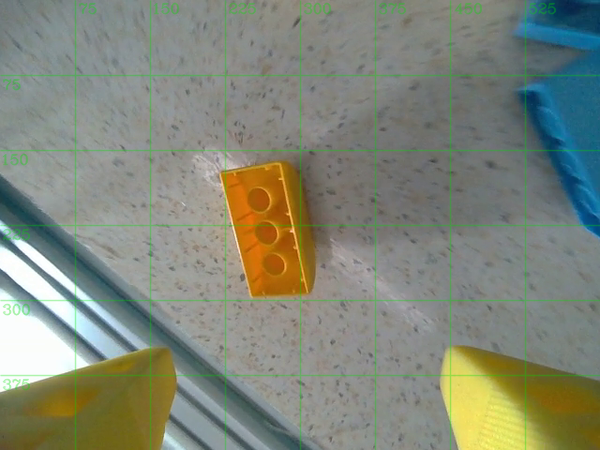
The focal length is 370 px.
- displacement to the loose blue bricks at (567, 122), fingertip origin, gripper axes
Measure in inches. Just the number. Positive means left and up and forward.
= [-3.3, 2.0, 2.0]
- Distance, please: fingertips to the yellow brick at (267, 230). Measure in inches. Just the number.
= 3.5
